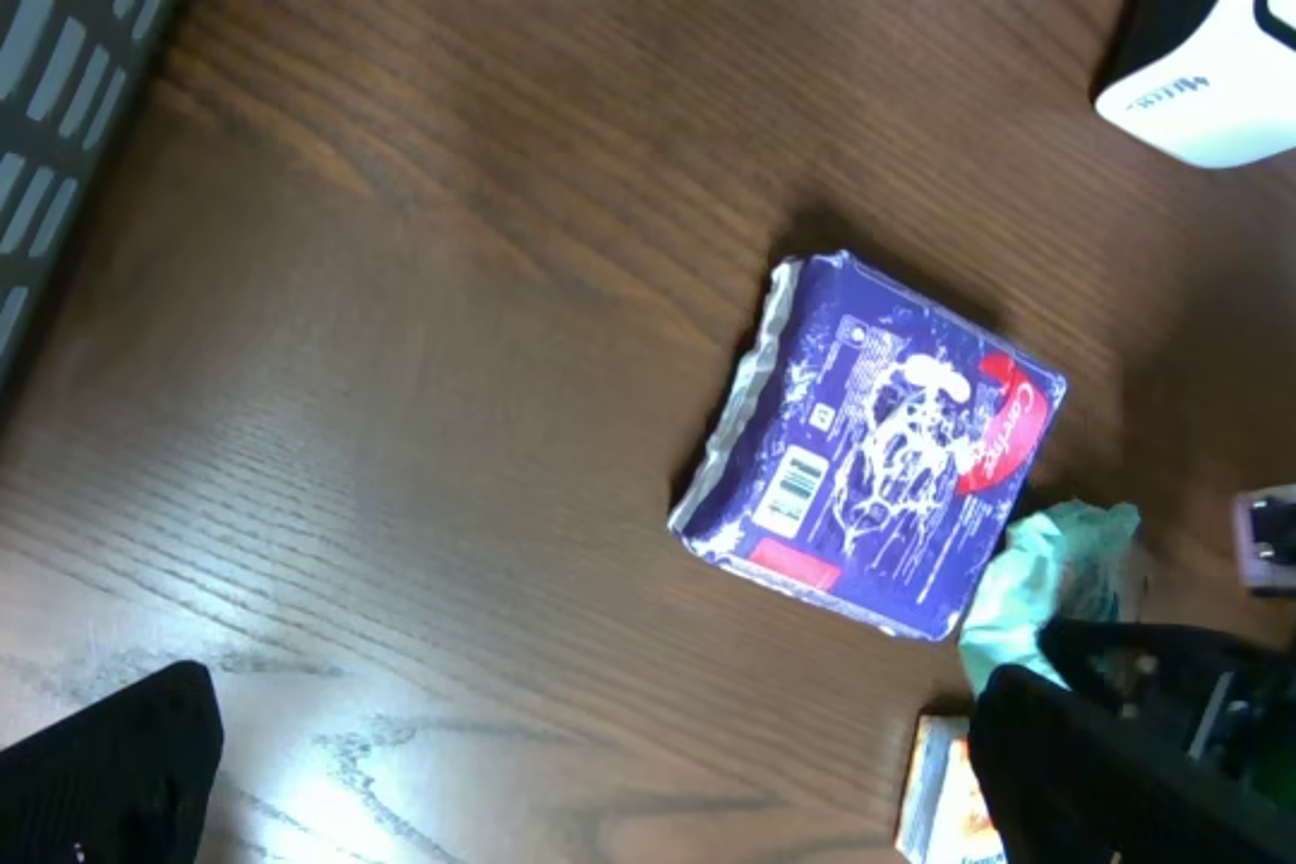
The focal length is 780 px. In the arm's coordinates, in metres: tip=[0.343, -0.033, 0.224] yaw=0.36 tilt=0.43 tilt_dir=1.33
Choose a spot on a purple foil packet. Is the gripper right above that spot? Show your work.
Purple foil packet: at (886, 416)
Where the gripper would land: (444, 457)
Offset right in the image ≈ 0.164 m
Offset up in the image ≈ 0.021 m
Image right, in the arm's axes = (cos(yaw), sin(yaw)) = (cos(0.36), sin(0.36)) = (0.936, 0.352)
Image up, in the arm's axes = (-sin(yaw), cos(yaw)) = (-0.352, 0.936)
Move = offset right × image right + offset up × image up = 0.164 × (0.936, 0.352) + 0.021 × (-0.352, 0.936) = (0.146, 0.077) m
Target = tip + move = (0.343, -0.033) + (0.146, 0.077) = (0.489, 0.044) m
Distance to move = √(0.146² + 0.077²) = 0.165 m
Lined up (within 0.02 m)? 0.165 ≥ 0.02, so no
